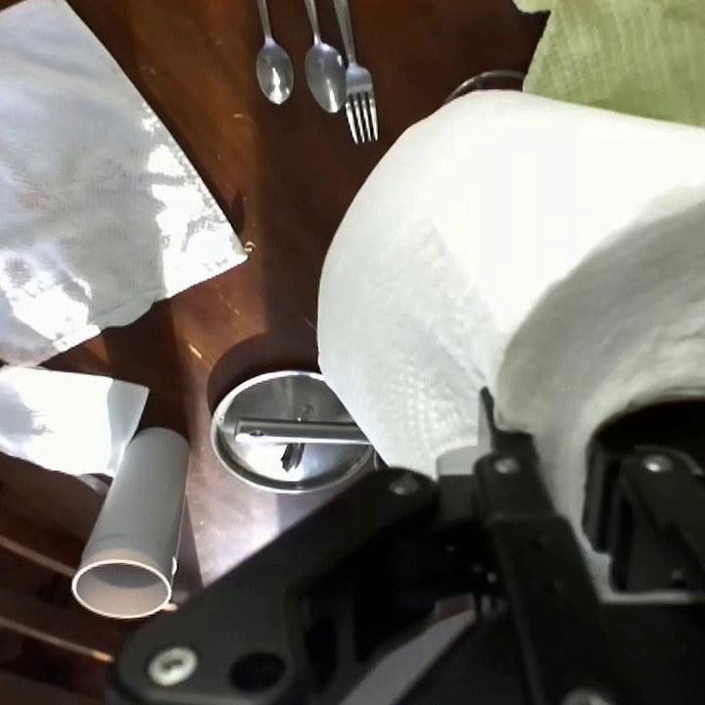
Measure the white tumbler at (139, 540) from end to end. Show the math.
Physical size ≈ 20.2 cm
Endpoints: (110, 617), (180, 435)
Size in pixels = √((180 - 110)² + (617 - 435)²) = 195 px
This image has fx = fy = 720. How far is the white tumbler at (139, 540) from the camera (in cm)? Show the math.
Distance from the camera = focal length × physical size / size in pixels = 720 × 20.2 / 195 = 74.6 cm
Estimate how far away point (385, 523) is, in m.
0.11
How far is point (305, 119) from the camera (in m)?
0.63
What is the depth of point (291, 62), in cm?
60.1
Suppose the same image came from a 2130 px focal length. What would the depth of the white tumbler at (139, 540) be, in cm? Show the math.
Distance from the camera = focal length × physical size / size in pixels = 2130 × 20.2 / 195 = 220.6 cm
